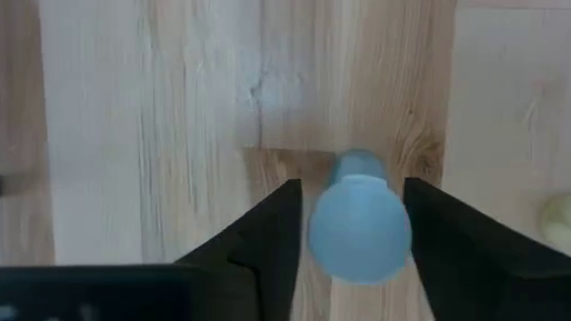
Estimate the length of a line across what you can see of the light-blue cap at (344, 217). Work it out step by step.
True size: about 2.4 cm
Edges: (309, 217), (408, 217)
Size in the image = 408 - 309 = 99 px
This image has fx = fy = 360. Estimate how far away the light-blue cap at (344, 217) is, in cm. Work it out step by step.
Depth = focal length * true size / size in the image = 360 * 2.4 / 99 = 8.7 cm
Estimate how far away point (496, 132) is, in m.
0.143
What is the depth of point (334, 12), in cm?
14.4
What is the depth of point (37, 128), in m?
0.164
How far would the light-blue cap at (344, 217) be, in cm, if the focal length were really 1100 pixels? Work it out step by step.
Depth = focal length * true size / size in the image = 1100 * 2.4 / 99 = 26.7 cm
